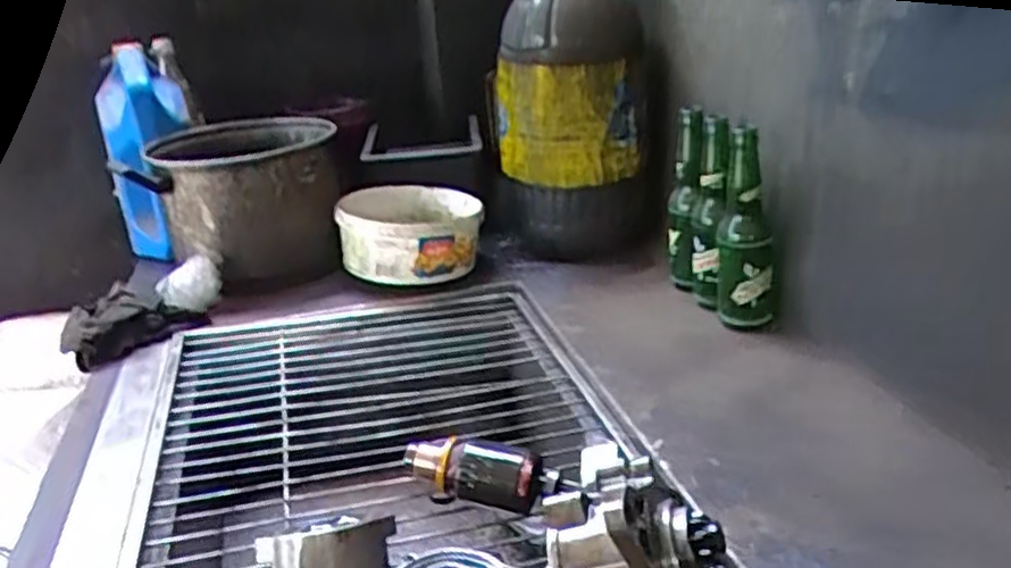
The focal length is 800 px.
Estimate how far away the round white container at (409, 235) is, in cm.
110.7
